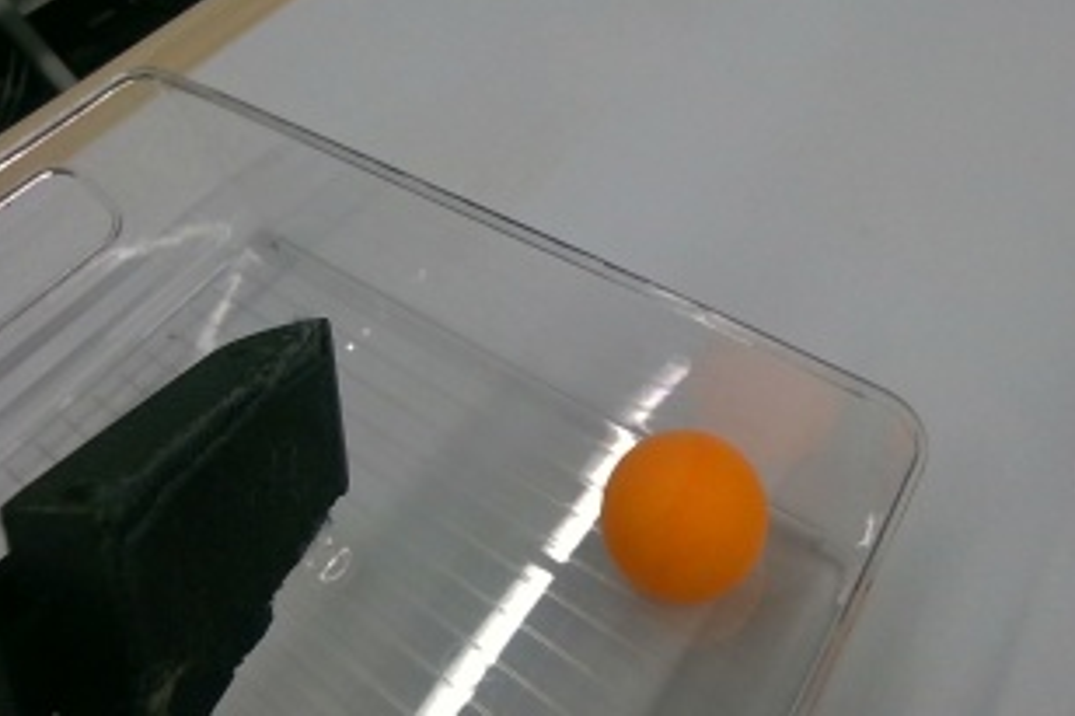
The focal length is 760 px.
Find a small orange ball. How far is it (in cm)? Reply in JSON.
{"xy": [685, 515], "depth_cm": 17.2}
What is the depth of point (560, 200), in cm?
29.8
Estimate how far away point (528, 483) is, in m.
0.226
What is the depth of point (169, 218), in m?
0.304
